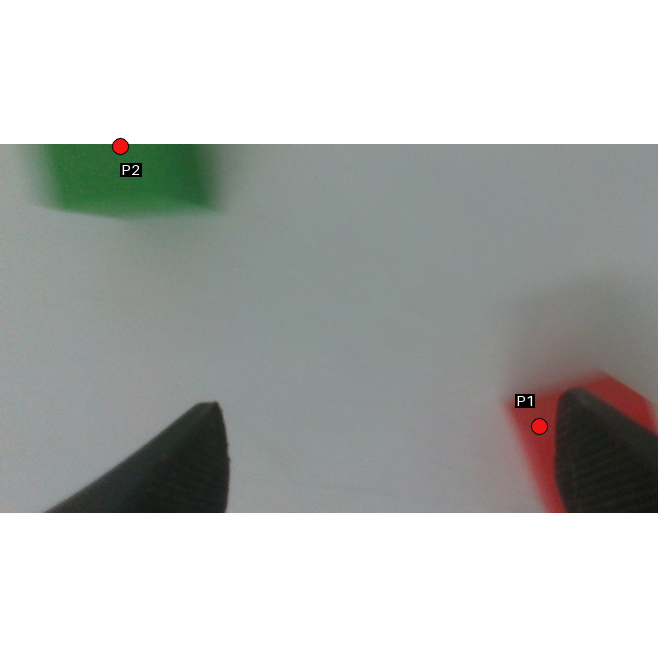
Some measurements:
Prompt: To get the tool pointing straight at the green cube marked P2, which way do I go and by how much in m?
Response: The offset is 0.100 meters left and 0.053 meters up.

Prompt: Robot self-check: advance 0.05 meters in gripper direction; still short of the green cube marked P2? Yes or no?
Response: Yes

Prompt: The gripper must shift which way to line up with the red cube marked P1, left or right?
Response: Right, I think.

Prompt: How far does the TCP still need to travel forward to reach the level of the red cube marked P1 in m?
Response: 0.098 meters ahead.

